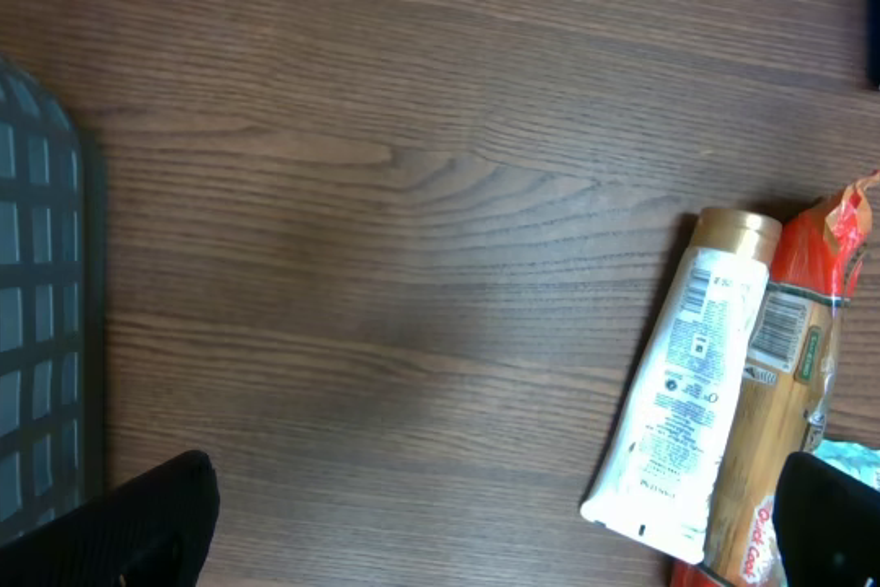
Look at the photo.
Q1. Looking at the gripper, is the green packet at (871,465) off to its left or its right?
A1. right

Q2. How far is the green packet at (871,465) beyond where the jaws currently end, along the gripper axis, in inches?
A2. 8.0 in

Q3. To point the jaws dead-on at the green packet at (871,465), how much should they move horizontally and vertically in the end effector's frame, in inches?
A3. right by 10.4 in / down by 7.5 in

